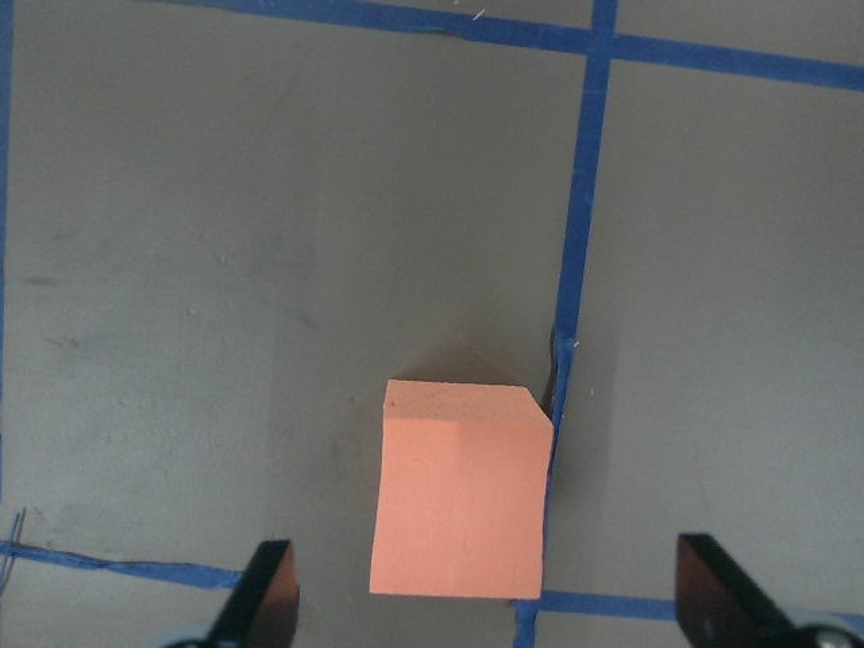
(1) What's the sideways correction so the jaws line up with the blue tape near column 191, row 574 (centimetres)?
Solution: 11.9cm left.
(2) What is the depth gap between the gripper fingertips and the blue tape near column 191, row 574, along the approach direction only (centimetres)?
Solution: 10.6cm.
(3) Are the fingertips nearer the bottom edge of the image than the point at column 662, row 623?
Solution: No.
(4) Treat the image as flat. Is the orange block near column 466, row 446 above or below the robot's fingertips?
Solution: Above.
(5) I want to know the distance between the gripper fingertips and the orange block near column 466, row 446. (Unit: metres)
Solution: 0.050m.
